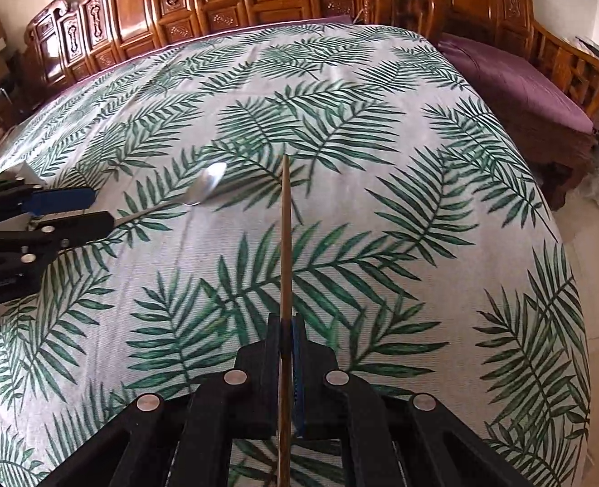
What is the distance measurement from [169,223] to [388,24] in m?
0.659

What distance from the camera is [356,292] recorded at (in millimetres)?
149

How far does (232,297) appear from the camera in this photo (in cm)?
15.4

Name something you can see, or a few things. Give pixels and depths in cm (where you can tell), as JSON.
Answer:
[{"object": "purple cushion", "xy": [514, 81]}, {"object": "table", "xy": [377, 130], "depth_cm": 22.6}, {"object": "spoon", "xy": [206, 183], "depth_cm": 20.3}, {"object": "wooden chopstick", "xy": [285, 238], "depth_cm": 15.2}]

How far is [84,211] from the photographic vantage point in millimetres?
204

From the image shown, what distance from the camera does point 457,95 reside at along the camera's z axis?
0.875 feet

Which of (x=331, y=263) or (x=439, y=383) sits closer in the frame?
(x=439, y=383)

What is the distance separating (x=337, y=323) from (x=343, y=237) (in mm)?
55

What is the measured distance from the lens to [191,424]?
0.057 meters

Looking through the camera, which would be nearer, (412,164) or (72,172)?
(412,164)

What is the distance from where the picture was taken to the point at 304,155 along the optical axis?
0.700 ft

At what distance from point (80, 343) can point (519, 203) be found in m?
0.350

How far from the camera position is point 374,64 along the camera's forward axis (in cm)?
31.5

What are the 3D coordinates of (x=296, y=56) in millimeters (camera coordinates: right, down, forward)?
(-1, -274, 345)

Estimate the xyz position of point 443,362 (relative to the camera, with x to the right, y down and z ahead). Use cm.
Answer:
(7.6, 6.1, 12.3)

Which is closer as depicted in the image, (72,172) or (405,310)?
(405,310)

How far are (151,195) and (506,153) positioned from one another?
0.329m

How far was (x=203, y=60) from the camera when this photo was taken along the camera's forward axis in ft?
1.267
